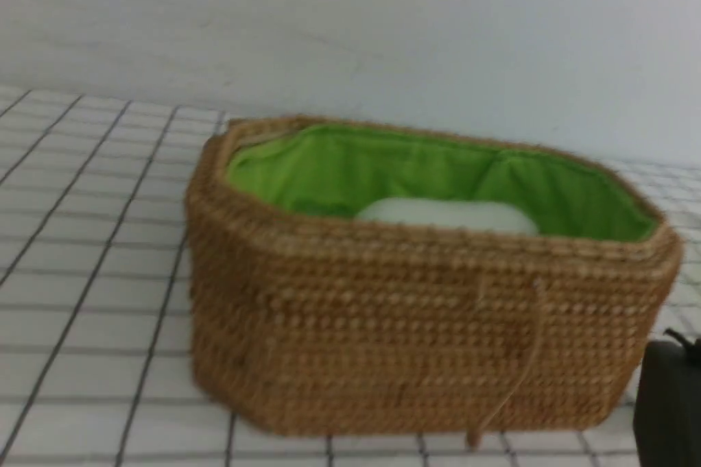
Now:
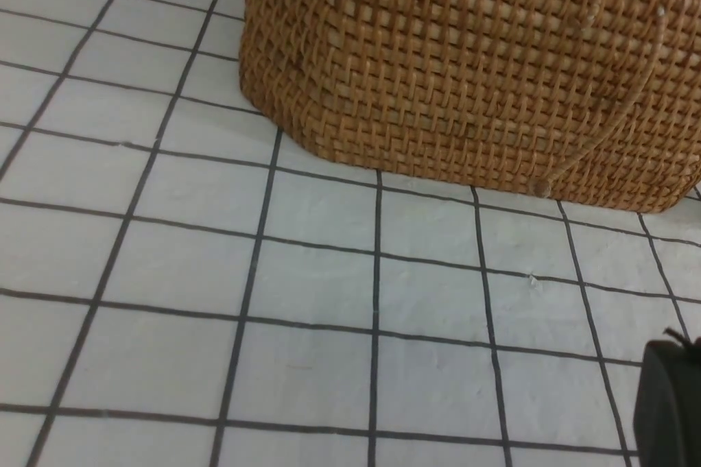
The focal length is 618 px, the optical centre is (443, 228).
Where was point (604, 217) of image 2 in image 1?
[546, 440]
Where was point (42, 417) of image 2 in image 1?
out of view
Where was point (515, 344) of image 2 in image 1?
out of view
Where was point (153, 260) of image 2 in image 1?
out of view
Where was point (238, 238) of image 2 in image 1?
out of view
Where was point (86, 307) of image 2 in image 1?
out of view
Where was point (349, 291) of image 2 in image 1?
out of view
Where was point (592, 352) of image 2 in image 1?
out of view
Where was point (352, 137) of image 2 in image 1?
[298, 414]
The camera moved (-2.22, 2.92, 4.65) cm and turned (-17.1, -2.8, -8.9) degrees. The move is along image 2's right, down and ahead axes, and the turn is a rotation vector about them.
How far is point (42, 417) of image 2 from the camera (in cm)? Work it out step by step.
In image 1: out of view, so can't triangulate
Estimated depth ~ 18.3 cm
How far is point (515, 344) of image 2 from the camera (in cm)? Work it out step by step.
In image 1: out of view, so can't triangulate
Estimated depth ~ 25.7 cm
